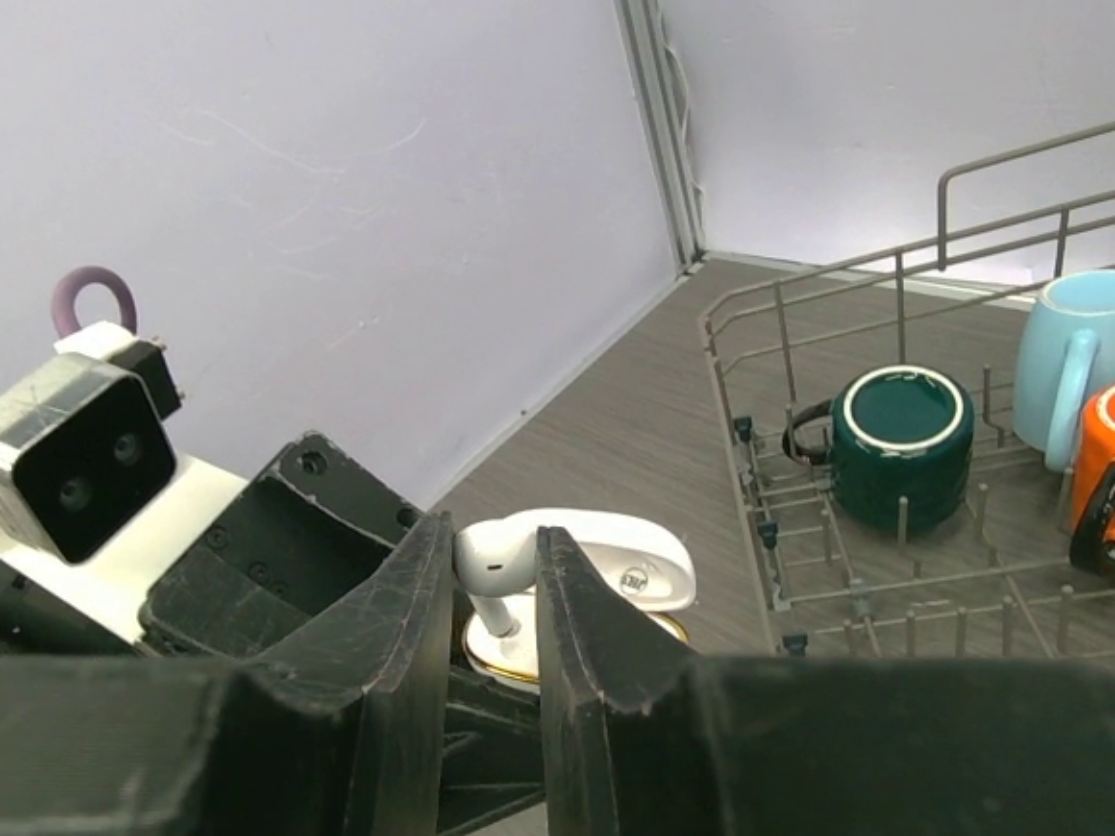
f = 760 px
> Determine the physical width of the green mug. Report lengths in centimetres. Number only.
11.1
